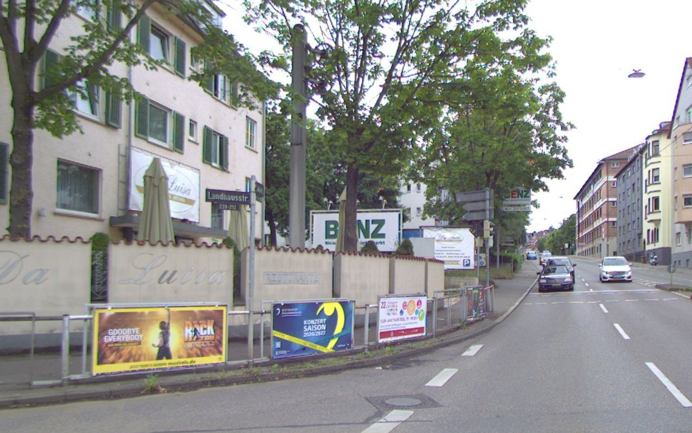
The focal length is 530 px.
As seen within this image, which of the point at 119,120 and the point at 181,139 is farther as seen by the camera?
the point at 181,139

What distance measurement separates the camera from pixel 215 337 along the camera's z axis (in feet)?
27.3

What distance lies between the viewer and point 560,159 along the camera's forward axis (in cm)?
2856

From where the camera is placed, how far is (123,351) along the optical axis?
7.60m

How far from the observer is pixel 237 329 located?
1142 centimetres

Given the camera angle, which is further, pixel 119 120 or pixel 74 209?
pixel 119 120

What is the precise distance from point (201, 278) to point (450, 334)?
567cm

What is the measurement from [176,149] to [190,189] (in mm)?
1577

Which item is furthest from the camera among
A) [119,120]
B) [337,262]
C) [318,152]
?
[318,152]

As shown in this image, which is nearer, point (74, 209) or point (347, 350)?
point (347, 350)

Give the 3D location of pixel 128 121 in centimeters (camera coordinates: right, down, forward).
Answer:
(-745, -309, 1942)

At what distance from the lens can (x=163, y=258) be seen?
10.7 m

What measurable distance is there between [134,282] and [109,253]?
2.23ft

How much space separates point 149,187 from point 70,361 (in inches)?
254

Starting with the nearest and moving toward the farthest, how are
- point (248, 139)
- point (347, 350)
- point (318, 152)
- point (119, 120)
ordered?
1. point (347, 350)
2. point (119, 120)
3. point (248, 139)
4. point (318, 152)

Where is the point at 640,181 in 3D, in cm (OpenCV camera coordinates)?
(4012, -464, 7040)

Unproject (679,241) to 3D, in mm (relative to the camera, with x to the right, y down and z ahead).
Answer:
(34474, 2422, 52599)

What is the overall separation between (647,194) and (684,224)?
1238 centimetres

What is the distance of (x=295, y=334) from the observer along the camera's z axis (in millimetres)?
9227

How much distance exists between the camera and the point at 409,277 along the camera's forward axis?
16064 millimetres

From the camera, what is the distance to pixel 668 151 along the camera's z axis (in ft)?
172

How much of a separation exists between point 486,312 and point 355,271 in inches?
206

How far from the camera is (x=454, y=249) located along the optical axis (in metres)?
25.5
